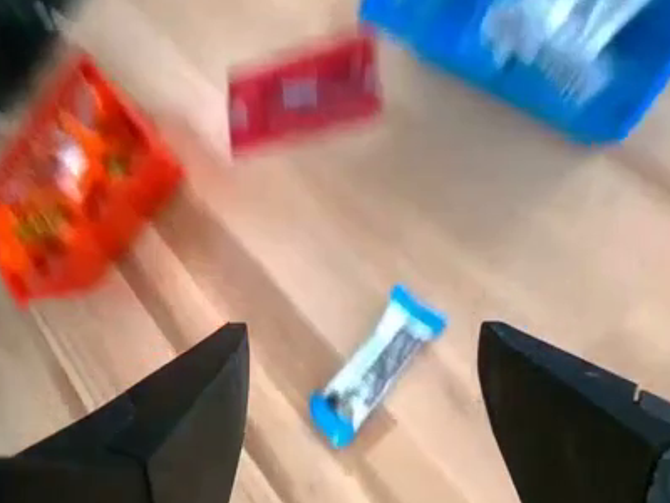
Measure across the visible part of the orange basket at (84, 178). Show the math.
Physical span ≈ 11.9 cm
Edge pixels: (11, 143), (128, 243)
Apparent span = √((128 - 11)² + (243 - 143)²) = 154 px
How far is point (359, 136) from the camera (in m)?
0.343
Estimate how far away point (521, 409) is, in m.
0.088
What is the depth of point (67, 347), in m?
0.422
